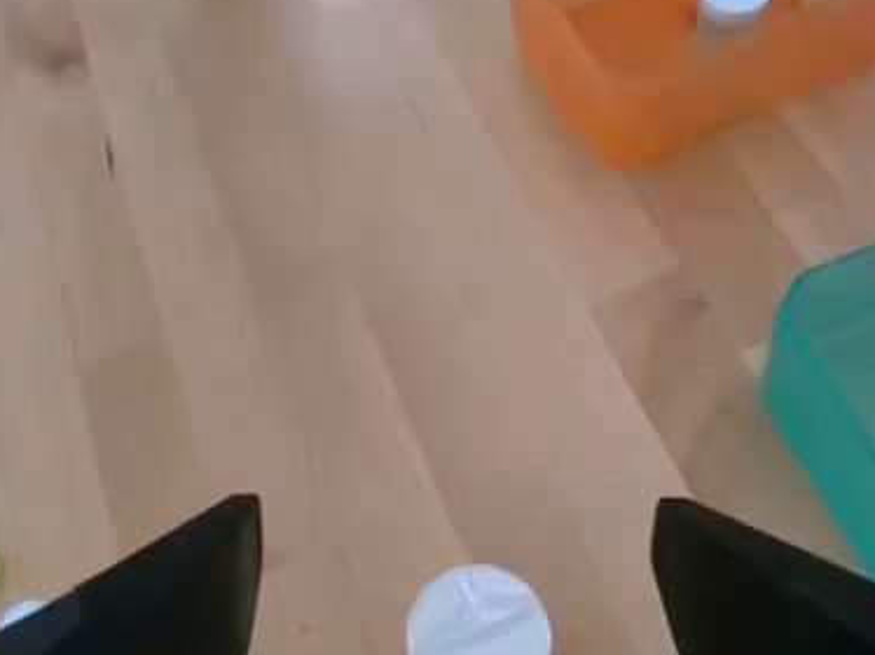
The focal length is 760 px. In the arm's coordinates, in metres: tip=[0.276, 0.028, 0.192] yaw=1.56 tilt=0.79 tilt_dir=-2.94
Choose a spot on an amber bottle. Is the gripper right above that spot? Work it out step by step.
Amber bottle: at (480, 637)
Where the gripper would land: (522, 639)
Offset right in the image: about -0.013 m
Offset up in the image: about 0.001 m
Image right, in the arm's axes = (cos(yaw), sin(yaw)) = (cos(1.56), sin(1.56)) = (0.011, 1.000)
Image up, in the arm's axes = (-sin(yaw), cos(yaw)) = (-1.000, 0.011)
Move = offset right * image right + offset up * image up = -0.013 * (0.011, 1.000) + 0.001 * (-1.000, 0.011) = (-0.001, -0.013) m
Target = tip + move = (0.276, 0.028) + (-0.001, -0.013) = (0.275, 0.015) m
Distance to move = sqrt((-0.001)^2 + (-0.013)^2) = 0.013 m
Lined up (within 0.02 m)? 0.013 < 0.02, so yes
